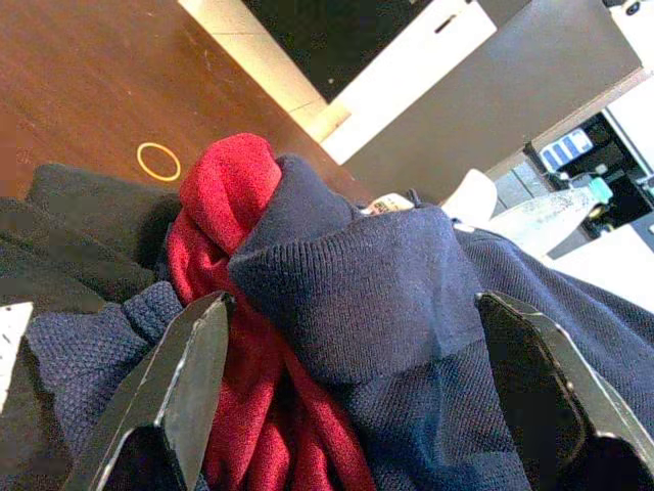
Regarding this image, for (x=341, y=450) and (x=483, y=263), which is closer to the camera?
(x=341, y=450)

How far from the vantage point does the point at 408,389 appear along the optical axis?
0.353ft

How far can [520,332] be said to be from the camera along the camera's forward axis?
89 mm

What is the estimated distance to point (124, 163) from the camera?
35.2 cm

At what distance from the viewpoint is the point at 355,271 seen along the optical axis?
0.099 metres

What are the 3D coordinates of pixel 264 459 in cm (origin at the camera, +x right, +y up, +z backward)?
(-1.7, -5.5, -10.6)

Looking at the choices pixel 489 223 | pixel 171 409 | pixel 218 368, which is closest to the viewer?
pixel 171 409

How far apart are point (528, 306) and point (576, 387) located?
1.06 inches

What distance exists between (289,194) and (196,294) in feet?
0.132

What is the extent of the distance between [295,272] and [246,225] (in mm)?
30

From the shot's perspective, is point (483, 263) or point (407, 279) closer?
point (407, 279)

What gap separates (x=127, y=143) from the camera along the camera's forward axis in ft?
1.202

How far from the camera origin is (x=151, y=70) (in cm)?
45.2

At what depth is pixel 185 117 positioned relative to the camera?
0.454 metres

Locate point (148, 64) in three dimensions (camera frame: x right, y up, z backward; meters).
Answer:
(-0.198, 0.197, -0.453)

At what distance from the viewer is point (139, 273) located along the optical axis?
0.154 m

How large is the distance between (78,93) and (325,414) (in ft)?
1.213

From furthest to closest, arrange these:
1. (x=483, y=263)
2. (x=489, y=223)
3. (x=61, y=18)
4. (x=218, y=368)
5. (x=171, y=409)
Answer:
(x=489, y=223) → (x=61, y=18) → (x=483, y=263) → (x=218, y=368) → (x=171, y=409)

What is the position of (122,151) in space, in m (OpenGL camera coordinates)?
(-0.179, 0.080, -0.357)

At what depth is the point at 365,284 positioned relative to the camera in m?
0.102

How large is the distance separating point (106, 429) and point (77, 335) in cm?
5.4

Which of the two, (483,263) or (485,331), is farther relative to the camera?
(483,263)

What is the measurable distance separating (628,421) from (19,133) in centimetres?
36.3
